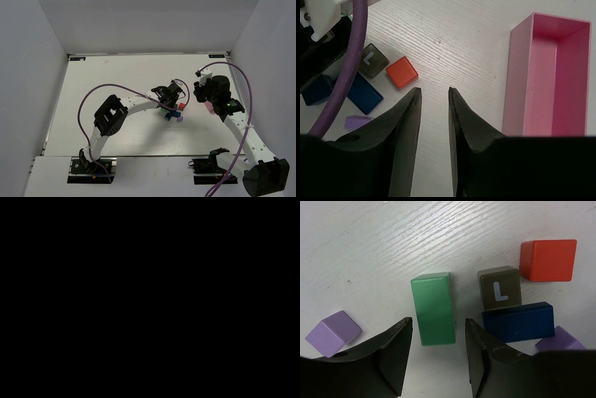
Question: Under 200 millimeters from my fingertips to the pink rectangular tray @ (553, 78)? Reply YES or NO.
Answer: NO

